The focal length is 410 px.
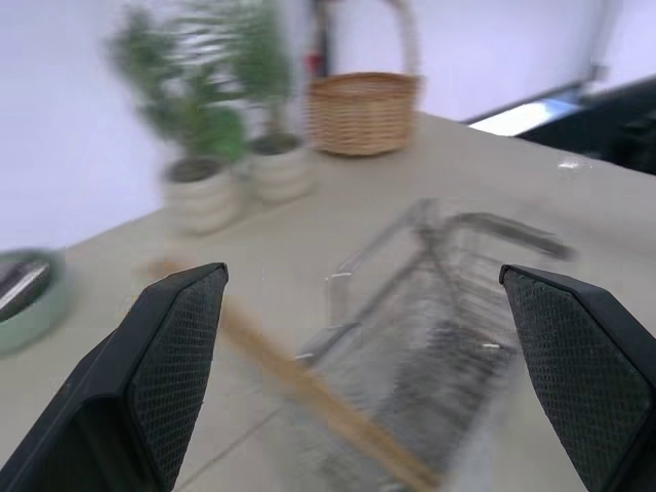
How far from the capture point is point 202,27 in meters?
0.464

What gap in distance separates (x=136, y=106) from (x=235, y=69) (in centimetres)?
12.5

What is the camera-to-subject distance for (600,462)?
66 mm

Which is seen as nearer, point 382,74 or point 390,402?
point 390,402

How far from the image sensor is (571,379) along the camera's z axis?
75mm

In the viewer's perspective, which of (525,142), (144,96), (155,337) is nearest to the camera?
(155,337)

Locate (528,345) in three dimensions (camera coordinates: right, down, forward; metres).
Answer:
(0.047, 0.023, 0.093)

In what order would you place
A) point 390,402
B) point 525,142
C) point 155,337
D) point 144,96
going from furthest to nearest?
point 525,142
point 144,96
point 390,402
point 155,337

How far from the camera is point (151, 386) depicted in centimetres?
6.3

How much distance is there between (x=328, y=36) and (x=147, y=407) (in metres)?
0.805

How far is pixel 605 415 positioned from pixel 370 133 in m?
0.655

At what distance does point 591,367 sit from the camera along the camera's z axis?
69mm

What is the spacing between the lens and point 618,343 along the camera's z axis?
6.4 centimetres

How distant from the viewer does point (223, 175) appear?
53.3 cm

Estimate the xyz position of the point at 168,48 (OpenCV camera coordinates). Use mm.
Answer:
(-179, -225, 451)

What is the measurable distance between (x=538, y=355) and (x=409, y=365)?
10.50 inches

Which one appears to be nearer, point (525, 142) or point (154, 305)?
point (154, 305)

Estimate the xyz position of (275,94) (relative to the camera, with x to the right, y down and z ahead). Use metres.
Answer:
(-0.070, -0.204, 0.537)

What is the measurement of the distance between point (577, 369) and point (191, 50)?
507 mm

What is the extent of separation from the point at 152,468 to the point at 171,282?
34 mm

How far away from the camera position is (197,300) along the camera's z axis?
8.4 cm

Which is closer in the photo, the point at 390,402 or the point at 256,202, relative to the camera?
the point at 390,402

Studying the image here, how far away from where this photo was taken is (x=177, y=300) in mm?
74
